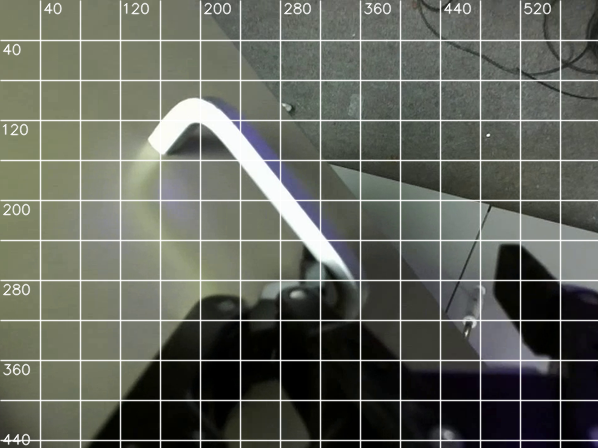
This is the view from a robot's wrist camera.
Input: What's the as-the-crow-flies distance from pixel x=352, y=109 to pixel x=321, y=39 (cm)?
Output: 21.4
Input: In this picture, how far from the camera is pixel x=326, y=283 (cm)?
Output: 14.9
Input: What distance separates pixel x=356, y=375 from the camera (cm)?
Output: 8.5
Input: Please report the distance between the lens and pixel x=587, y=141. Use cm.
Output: 107.5
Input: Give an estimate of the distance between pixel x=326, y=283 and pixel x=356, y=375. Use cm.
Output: 6.4
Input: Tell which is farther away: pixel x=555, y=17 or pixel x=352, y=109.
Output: pixel x=352, y=109
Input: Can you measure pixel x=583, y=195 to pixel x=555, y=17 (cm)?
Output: 43.1
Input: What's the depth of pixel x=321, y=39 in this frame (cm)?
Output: 130.3
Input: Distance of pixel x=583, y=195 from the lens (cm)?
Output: 111.1
